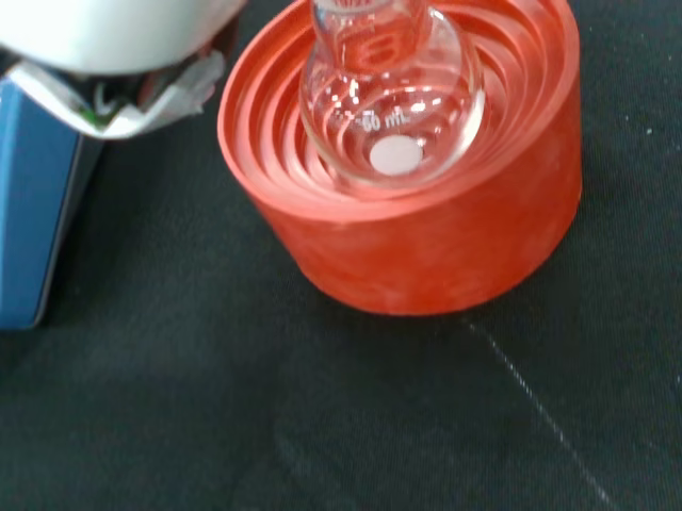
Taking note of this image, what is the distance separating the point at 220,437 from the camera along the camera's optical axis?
0.180m

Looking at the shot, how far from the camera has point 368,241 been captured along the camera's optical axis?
0.152 meters

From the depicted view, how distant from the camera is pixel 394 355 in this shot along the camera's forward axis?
0.177 m

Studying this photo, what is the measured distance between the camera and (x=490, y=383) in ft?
0.539

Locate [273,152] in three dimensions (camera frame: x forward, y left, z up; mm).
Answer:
(177, 19, 28)

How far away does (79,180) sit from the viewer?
23.2 cm

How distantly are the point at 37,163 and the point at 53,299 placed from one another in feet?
0.157

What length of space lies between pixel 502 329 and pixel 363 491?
0.178ft

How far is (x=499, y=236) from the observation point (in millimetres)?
159

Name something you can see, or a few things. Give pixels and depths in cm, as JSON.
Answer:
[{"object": "flask", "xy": [390, 100], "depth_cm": 15.8}, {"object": "stand", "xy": [427, 234], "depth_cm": 15.0}]

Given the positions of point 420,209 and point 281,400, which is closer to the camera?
point 420,209

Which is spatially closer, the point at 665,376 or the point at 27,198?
the point at 665,376

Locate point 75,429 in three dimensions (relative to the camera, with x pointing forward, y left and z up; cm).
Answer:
(19.6, 8.0, -5.2)

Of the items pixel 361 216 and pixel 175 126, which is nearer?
pixel 361 216

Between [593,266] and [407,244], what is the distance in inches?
2.17

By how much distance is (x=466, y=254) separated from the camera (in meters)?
0.159

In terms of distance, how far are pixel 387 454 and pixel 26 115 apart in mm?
154

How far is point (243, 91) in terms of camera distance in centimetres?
18.6
